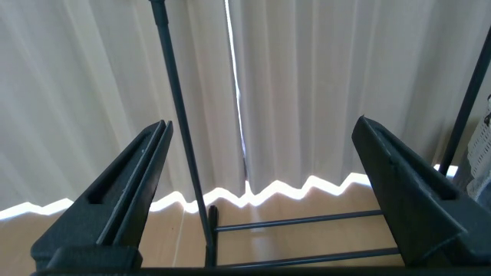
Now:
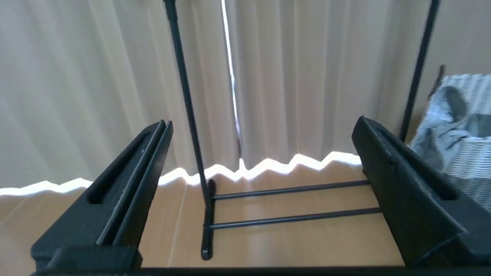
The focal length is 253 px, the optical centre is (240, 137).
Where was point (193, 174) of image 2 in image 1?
[191, 200]
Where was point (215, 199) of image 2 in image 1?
[218, 231]
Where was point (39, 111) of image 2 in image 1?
[12, 129]
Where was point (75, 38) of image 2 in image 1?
[49, 45]
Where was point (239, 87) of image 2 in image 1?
[246, 102]
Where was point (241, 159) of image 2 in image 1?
[247, 181]
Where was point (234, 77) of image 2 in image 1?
[239, 89]
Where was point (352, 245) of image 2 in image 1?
out of view
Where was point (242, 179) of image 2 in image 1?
[249, 205]
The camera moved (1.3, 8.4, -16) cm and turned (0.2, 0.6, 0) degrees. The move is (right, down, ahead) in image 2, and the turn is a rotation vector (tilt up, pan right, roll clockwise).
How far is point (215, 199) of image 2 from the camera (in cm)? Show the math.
Match in image 1: (218, 231)
Lens distortion: small
With the camera's turn undone = (218, 231) rotated by (-0.2, -0.6, 0) degrees = (215, 232)
Parallax in y = 232 - 199 = 33 px
Pixels from centre = 232 - 137 = 95 px
Depth = (focal length * move down - pixels from centre * move ahead) / parallax = (253 * 8.4 - 95 * (-16)) / 33 = (2125.2 - (-1520)) / 33 = 3645.2 / 33 = 110.5 cm
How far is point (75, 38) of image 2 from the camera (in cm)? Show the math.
Match in image 1: (49, 45)
Lens distortion: small
With the camera's turn undone = (49, 45) rotated by (-0.2, -0.6, 0) degrees = (45, 45)
Parallax in x = 45 - 75 = -30 px
Pixels from centre = 45 - 240 = -195 px
Depth = (focal length * move right - pixels from centre * move ahead) / parallax = (253 * 1.3 - (-195) * (-16)) / (-30) = (328.9 - 3120) / (-30) = -2791.1 / (-30) = 93.0 cm
